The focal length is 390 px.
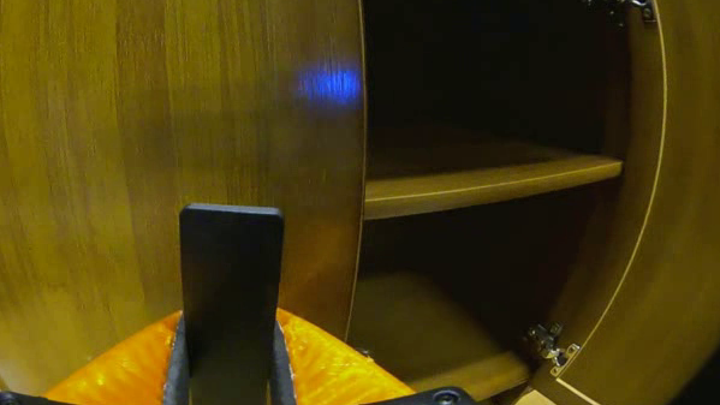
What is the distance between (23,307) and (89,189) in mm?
101

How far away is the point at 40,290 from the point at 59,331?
3.1 cm

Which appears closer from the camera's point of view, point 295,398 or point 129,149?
point 295,398

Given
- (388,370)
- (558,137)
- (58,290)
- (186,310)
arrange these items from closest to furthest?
(186,310), (58,290), (558,137), (388,370)

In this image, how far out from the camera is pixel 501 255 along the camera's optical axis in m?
0.443

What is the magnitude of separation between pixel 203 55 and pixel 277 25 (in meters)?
0.029

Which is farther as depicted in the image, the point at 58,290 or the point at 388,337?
the point at 388,337

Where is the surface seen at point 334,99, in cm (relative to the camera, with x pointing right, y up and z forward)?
(-0.8, 4.0, 12.7)

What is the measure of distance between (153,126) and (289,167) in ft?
0.177

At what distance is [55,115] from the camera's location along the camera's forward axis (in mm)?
111

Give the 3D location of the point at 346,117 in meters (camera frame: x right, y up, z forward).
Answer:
(-0.004, 0.033, 0.130)

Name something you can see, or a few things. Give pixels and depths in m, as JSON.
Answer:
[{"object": "shelf", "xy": [481, 177], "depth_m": 0.226}]

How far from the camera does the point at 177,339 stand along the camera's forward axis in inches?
4.47

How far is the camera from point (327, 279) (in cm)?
15.3

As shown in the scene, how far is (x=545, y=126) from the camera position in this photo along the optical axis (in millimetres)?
330

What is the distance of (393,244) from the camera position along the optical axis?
611 millimetres

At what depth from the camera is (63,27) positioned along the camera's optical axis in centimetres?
9.7

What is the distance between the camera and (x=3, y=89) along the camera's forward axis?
0.323 feet
